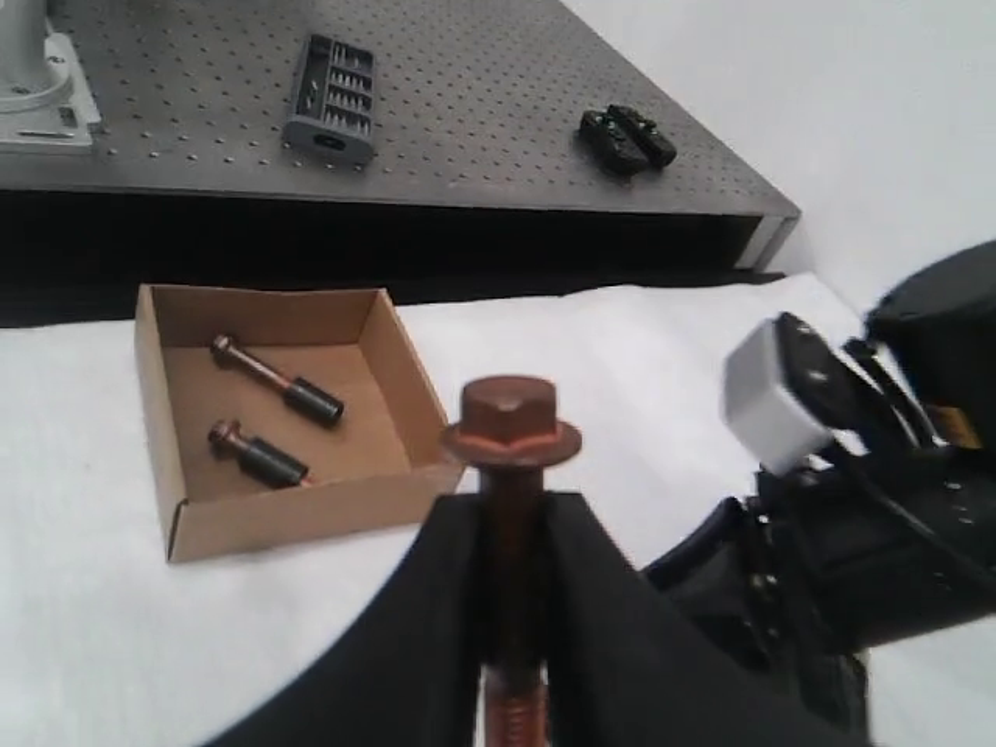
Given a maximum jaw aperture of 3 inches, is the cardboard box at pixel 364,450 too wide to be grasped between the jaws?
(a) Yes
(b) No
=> (a) Yes
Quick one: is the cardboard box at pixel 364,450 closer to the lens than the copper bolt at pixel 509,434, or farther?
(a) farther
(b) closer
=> (a) farther
